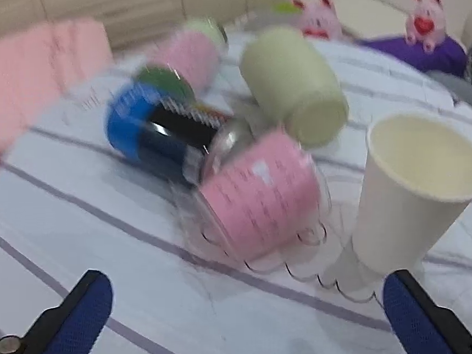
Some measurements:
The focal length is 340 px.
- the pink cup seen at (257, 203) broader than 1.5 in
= yes
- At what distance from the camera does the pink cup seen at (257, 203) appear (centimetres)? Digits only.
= 19.1
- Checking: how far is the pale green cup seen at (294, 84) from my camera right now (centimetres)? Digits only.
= 27.0
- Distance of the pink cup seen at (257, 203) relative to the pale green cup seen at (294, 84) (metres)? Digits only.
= 0.125
